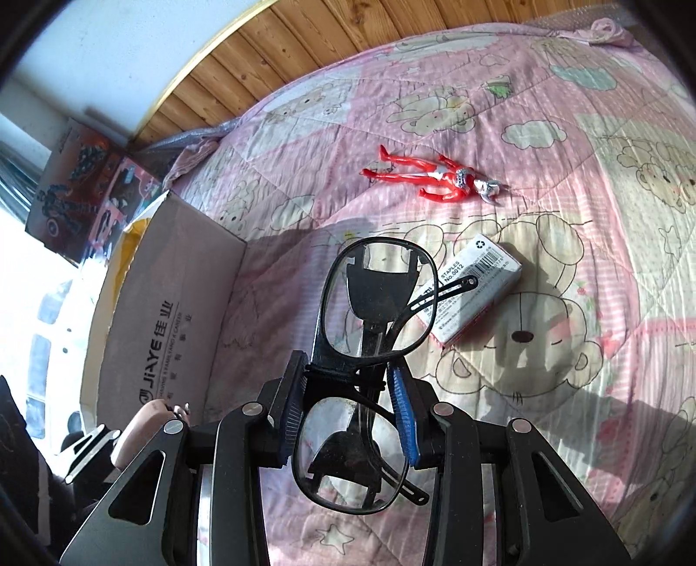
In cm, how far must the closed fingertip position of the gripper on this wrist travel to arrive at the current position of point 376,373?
2.2

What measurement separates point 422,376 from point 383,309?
0.066 metres

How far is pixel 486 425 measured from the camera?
71mm

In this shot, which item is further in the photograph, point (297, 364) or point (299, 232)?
point (299, 232)

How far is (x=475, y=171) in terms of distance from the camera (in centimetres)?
19.1

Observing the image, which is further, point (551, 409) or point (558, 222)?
point (558, 222)

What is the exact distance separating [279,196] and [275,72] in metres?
0.388

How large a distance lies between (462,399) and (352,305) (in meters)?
0.091

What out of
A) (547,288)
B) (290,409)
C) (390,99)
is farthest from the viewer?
(390,99)

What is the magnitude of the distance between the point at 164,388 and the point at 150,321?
0.068 metres

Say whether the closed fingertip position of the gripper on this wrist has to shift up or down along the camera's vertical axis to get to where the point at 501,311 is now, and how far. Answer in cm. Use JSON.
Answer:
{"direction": "up", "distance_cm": 2.2}

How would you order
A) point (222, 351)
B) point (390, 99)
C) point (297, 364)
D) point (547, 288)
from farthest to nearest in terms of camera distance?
point (390, 99)
point (222, 351)
point (547, 288)
point (297, 364)

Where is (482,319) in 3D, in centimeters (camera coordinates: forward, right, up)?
(15.2, 8.6, -1.9)

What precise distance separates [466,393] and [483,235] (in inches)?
3.91

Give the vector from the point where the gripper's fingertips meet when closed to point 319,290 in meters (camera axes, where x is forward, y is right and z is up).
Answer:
(0.096, -0.022, 0.035)

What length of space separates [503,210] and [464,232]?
0.121 feet

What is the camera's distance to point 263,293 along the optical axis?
26.0cm

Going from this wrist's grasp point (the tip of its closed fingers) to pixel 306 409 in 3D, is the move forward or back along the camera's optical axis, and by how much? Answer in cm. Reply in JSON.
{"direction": "back", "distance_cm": 2.3}

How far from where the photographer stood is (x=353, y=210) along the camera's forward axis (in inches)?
9.45

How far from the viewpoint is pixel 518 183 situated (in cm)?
16.8

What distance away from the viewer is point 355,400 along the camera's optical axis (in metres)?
0.109

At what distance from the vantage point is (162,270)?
21.4 centimetres

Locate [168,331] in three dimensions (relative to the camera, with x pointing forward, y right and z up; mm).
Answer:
(218, -172, -42)

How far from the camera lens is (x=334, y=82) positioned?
15.60 inches

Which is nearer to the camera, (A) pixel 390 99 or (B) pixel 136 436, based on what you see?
(B) pixel 136 436

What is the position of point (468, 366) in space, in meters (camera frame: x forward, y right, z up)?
(0.146, 0.075, -0.048)

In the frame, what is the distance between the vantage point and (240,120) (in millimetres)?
556
